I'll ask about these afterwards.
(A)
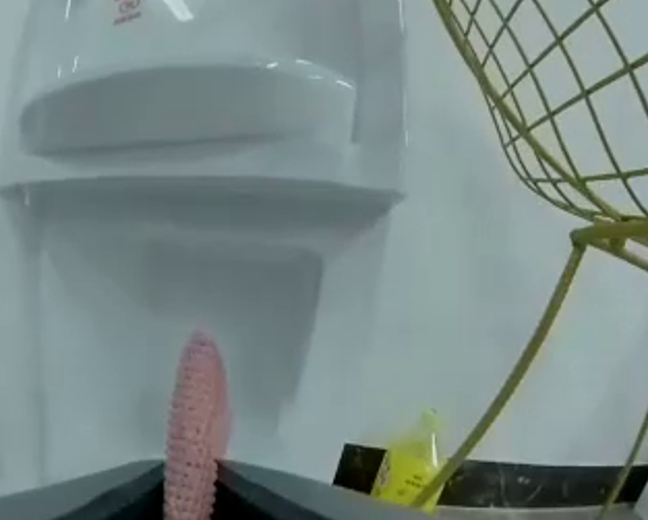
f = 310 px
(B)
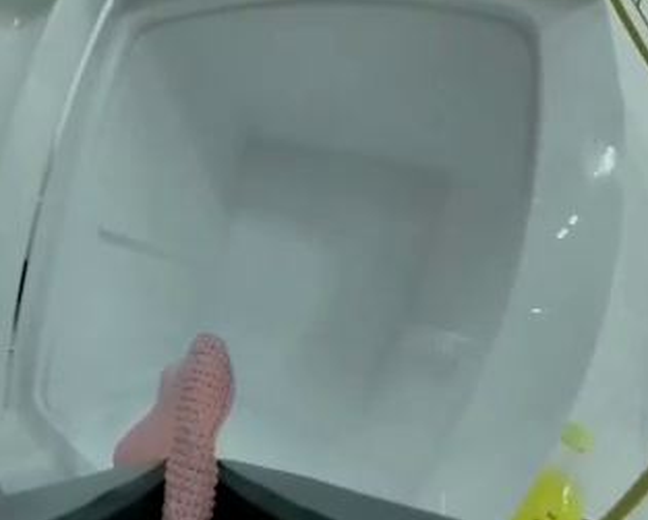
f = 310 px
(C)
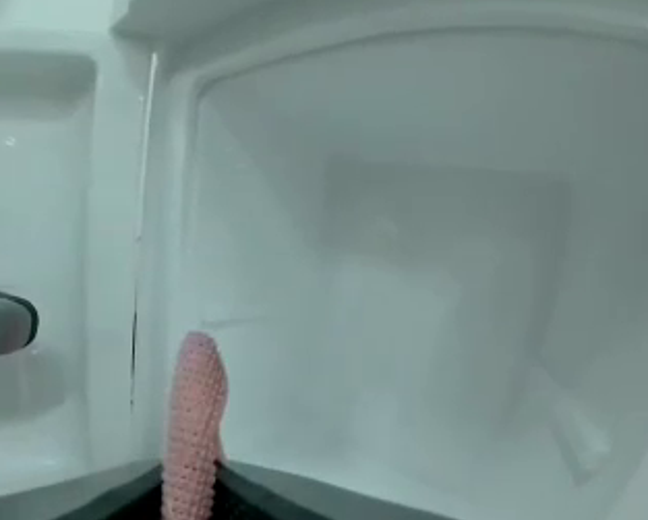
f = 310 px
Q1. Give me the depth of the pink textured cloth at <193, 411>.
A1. 7.8 cm

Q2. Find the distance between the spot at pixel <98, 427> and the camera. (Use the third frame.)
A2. 15.6 cm

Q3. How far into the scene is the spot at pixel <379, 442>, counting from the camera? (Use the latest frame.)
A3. 27.8 cm

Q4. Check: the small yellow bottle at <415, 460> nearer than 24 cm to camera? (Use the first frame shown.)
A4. no

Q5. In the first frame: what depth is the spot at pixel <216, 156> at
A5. 15.8 cm

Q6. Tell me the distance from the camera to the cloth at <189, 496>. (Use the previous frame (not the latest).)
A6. 6.3 cm

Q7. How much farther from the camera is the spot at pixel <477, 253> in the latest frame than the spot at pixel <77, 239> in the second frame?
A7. 9.2 cm

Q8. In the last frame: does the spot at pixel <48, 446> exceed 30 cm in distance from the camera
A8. no

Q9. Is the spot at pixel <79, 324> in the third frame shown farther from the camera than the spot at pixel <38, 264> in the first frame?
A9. no

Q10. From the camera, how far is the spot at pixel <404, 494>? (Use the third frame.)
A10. 25.9 cm

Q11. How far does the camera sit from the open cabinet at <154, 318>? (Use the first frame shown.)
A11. 35.5 cm

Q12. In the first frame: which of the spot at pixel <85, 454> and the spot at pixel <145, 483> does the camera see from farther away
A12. the spot at pixel <85, 454>

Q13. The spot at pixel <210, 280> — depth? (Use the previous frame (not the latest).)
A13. 29.7 cm

